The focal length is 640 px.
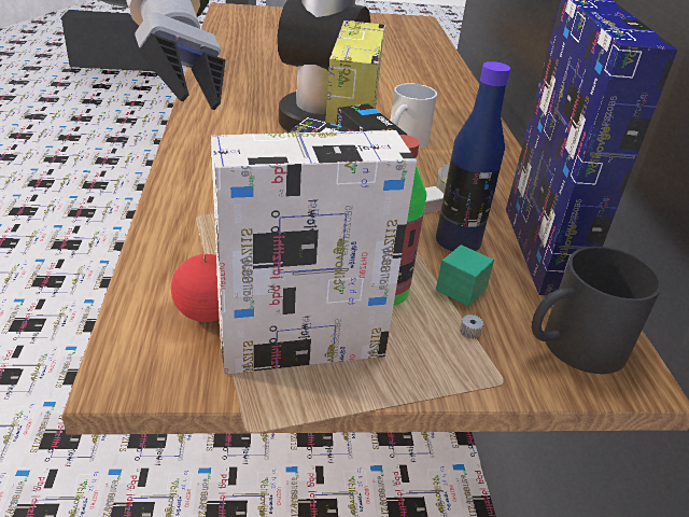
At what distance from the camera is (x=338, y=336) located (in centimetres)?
61.8

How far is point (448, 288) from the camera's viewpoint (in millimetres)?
732

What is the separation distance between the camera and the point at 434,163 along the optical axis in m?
1.01

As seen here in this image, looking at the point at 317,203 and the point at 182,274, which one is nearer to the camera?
the point at 317,203

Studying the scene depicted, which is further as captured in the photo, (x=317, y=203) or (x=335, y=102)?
(x=335, y=102)

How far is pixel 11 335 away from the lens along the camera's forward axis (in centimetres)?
173.3

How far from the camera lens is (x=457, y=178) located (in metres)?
0.77

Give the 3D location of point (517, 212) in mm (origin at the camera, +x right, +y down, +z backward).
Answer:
(231, -61, -857)

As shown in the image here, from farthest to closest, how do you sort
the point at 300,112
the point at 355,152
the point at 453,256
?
the point at 300,112
the point at 453,256
the point at 355,152

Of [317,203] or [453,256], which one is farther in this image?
[453,256]

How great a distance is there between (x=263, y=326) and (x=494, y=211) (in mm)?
448

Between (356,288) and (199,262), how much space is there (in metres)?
0.17

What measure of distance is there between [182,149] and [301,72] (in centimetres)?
22.6

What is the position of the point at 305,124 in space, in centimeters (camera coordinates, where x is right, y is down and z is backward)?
(-4.1, -14.0, -66.8)

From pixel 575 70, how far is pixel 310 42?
43.2 cm

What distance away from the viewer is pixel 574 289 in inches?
24.76

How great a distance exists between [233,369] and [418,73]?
0.92 m

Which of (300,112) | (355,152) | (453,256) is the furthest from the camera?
(300,112)

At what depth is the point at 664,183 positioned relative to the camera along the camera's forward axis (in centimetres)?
81.8

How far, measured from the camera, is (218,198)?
0.50 meters

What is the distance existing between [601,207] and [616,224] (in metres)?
0.28

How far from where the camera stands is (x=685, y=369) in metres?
0.77

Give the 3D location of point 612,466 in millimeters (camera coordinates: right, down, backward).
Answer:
(388, 302, -931)
